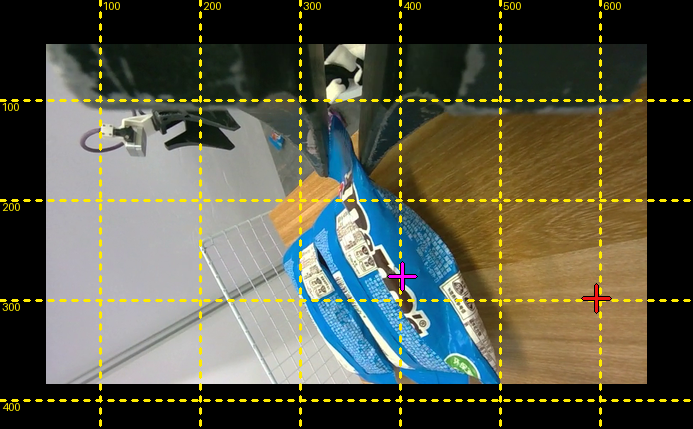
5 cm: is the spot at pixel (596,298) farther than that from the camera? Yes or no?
Yes.
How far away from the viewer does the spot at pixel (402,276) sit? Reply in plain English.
13.4 cm or so.
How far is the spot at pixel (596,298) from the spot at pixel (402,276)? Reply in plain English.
7.5 cm
